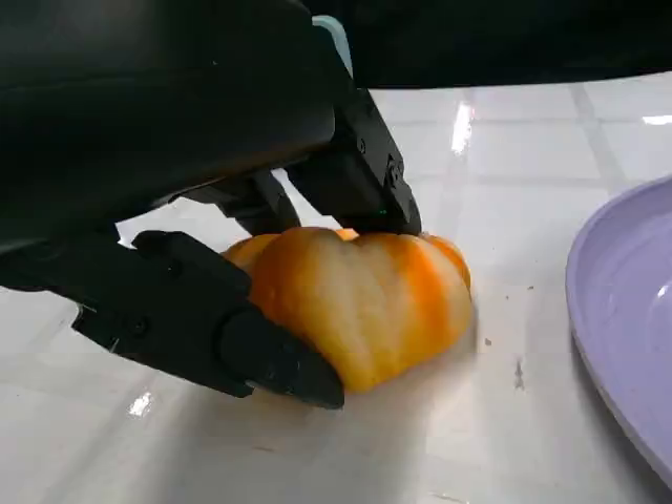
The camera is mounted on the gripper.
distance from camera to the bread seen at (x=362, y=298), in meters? 0.132 m
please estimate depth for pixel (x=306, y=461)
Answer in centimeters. 13.5 cm
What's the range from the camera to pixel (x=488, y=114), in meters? 0.337 m
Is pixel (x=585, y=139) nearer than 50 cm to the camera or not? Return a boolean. true
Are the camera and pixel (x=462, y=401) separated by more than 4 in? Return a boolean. true
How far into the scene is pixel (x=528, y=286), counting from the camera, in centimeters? 18.3 cm
